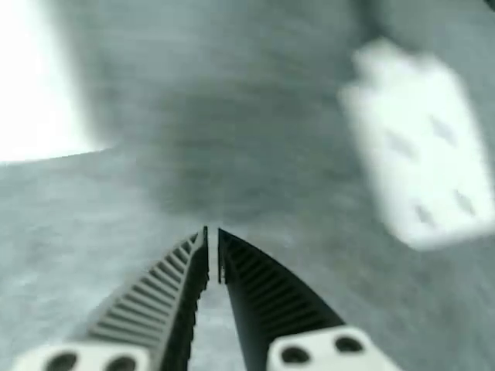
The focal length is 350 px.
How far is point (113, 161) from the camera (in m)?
0.127
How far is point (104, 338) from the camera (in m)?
0.077
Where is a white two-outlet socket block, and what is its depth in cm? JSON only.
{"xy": [407, 110], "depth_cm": 10.2}
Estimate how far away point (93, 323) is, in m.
0.080
